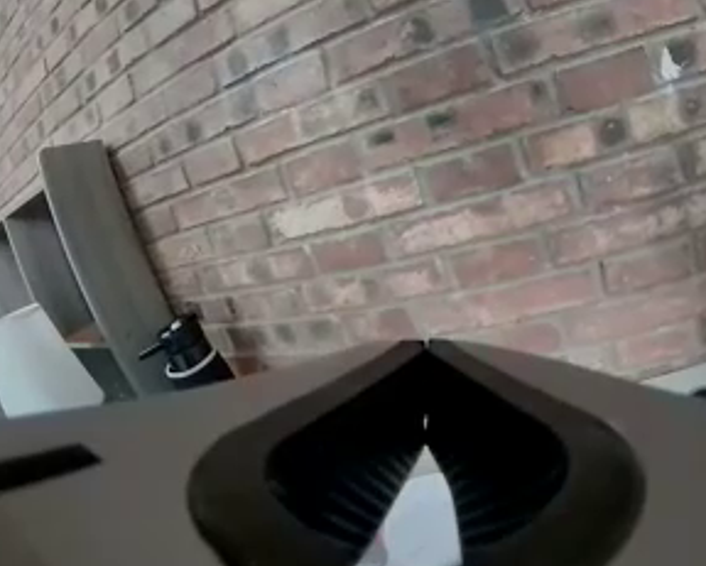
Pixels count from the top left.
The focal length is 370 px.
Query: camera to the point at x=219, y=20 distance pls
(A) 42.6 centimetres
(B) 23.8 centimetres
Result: (A)
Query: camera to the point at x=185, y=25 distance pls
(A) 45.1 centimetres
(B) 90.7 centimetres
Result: (A)
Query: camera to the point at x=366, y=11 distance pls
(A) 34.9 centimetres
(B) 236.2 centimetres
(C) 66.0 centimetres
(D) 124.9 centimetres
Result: (A)
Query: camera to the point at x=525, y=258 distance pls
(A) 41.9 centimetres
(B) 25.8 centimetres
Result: (A)
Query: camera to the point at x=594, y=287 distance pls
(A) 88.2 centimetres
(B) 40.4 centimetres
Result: (B)
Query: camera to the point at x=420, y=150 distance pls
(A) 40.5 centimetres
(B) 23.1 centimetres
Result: (A)
